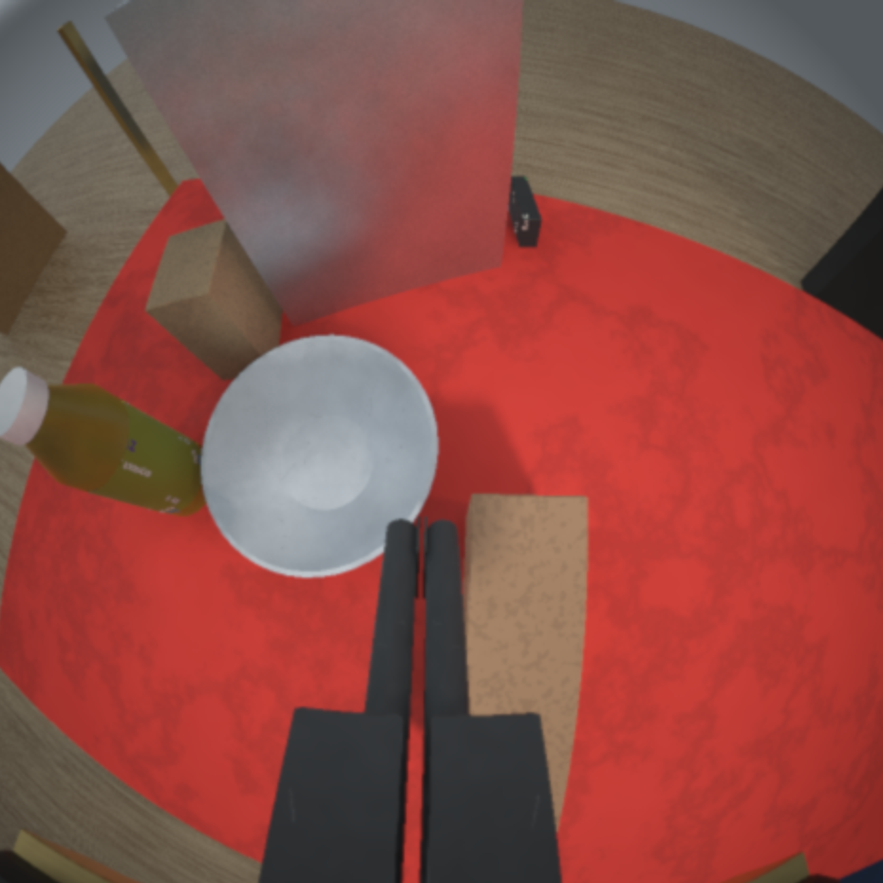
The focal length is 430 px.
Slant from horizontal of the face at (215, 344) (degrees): 90
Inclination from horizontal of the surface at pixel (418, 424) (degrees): 45
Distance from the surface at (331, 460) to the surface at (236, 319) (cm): 9.6
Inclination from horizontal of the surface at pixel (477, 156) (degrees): 90
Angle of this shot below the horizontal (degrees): 73
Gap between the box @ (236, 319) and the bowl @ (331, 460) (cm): 0.8
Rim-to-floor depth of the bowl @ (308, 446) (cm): 3.0
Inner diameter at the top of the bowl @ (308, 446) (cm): 12.6
